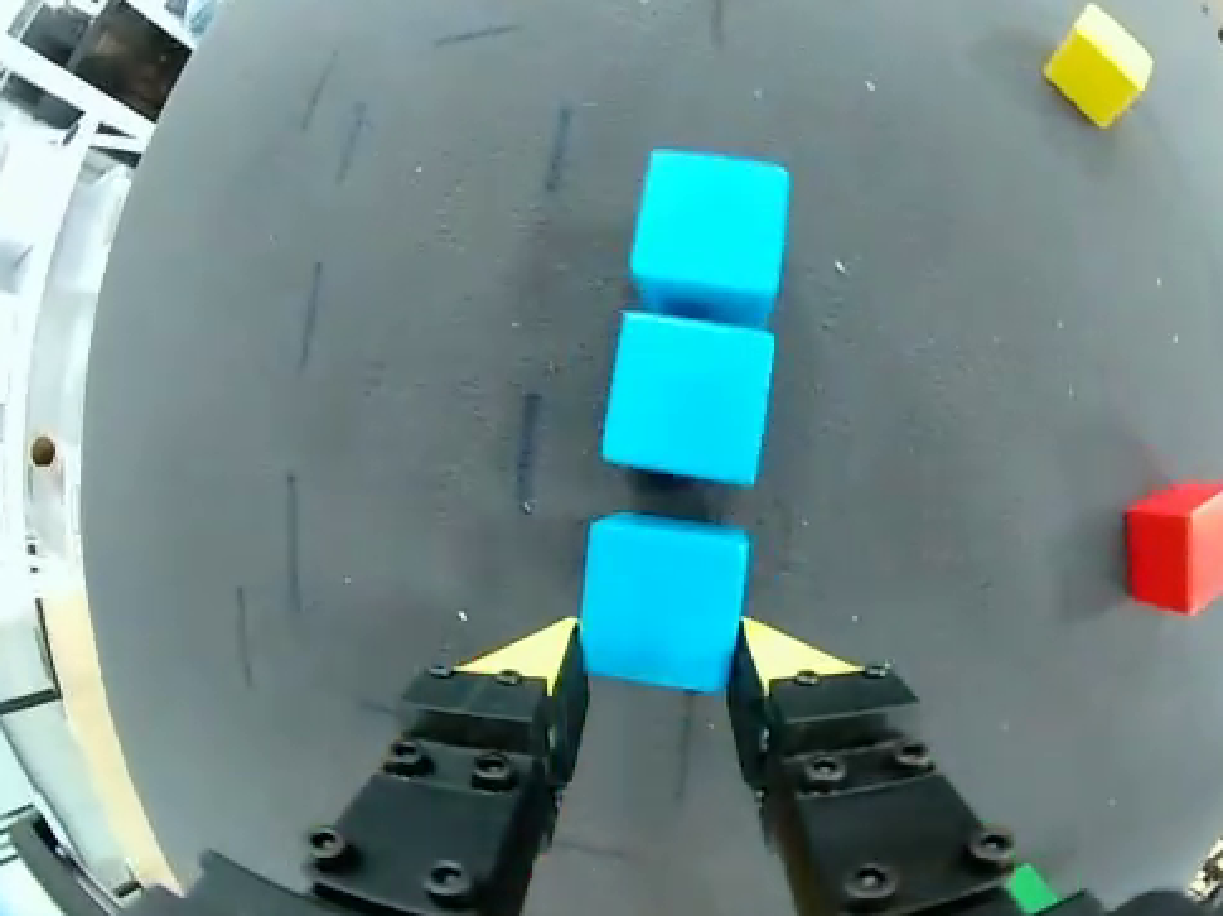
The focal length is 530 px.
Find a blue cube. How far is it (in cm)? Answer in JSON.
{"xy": [664, 579], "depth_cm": 9.8}
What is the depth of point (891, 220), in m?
0.13
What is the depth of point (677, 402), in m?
0.10
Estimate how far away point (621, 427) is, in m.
0.10
